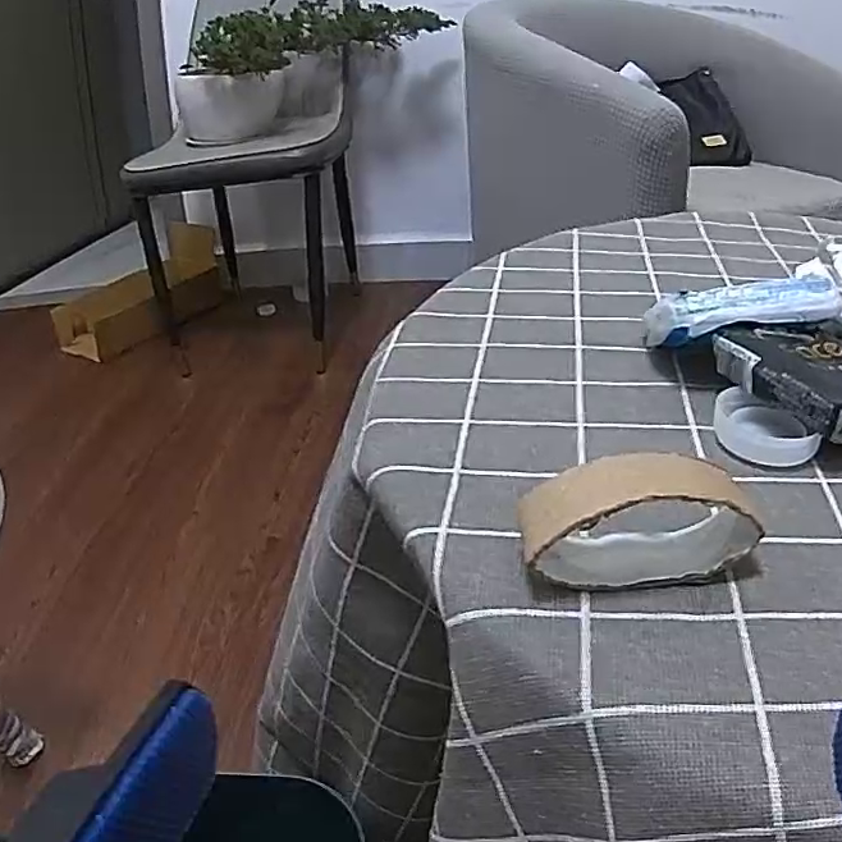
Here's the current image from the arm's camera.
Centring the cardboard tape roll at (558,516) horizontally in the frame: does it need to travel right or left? left
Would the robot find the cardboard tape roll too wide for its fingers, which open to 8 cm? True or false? false
